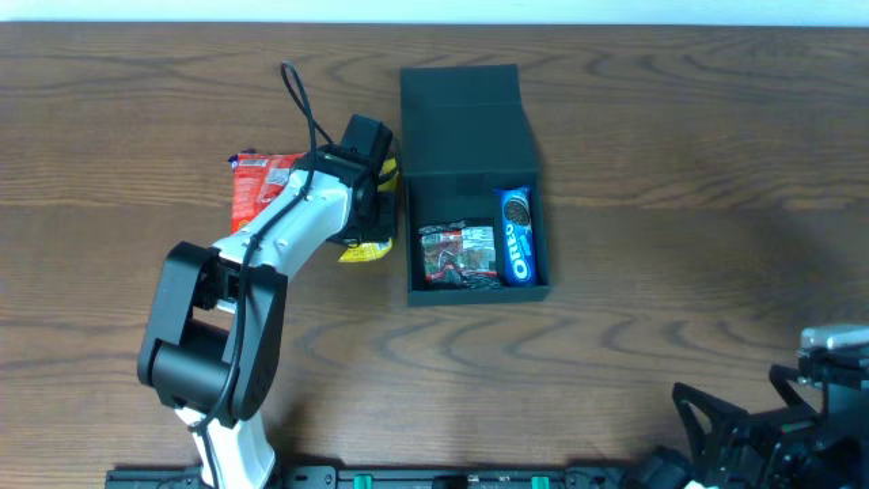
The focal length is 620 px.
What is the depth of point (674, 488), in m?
0.669
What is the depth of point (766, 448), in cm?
41.5
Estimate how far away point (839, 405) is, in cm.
47.4
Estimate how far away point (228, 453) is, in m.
0.570
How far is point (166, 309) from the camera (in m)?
0.475
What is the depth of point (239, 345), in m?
0.470
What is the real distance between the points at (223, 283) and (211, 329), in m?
0.038
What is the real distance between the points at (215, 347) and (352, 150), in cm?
31.2
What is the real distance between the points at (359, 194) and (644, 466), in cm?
44.5
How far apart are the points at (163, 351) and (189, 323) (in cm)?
2.9
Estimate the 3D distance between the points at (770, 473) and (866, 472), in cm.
9.7
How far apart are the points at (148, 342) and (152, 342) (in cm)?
0.3
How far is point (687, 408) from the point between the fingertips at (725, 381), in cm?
5.4
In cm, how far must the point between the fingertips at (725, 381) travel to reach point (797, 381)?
5.5
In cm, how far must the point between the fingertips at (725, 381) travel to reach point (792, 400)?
5.5
